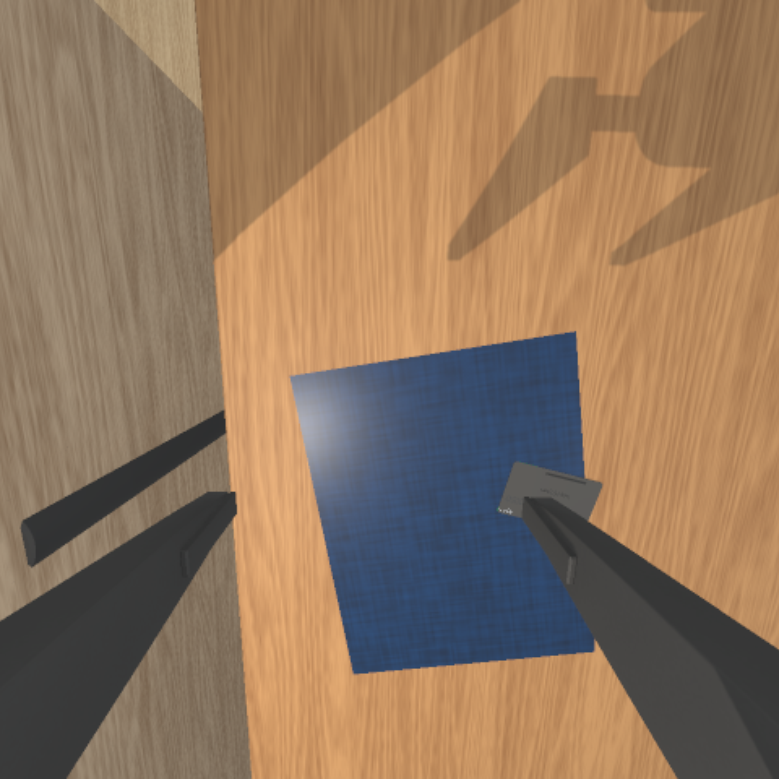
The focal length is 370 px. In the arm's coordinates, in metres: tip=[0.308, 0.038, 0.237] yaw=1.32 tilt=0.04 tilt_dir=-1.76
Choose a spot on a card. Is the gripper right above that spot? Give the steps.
Card: pixel (547, 484)
Spot straight below the gripper: (390, 383)
Gap right in the image ≈ 0.149 m
Gap up in the image ≈ -0.092 m
Image right, in the arm's axes = (cos(yaw), sin(yaw)) = (cos(1.32), sin(1.32)) = (0.248, 0.969)
Image up, in the arm's axes = (-sin(yaw), cos(yaw)) = (-0.969, 0.248)
Move = gap right * image right + gap up * image up = 0.149 * (0.248, 0.969) + (-0.092) * (-0.969, 0.248) = (0.126, 0.122) m
New position = tip + move = (0.308, 0.038) + (0.126, 0.122) = (0.434, 0.160) m
Distance to move = sqrt(0.126^2 + 0.122^2) = 0.175 m
Lined up (within 0.02 m)? 0.175 >= 0.02, so no
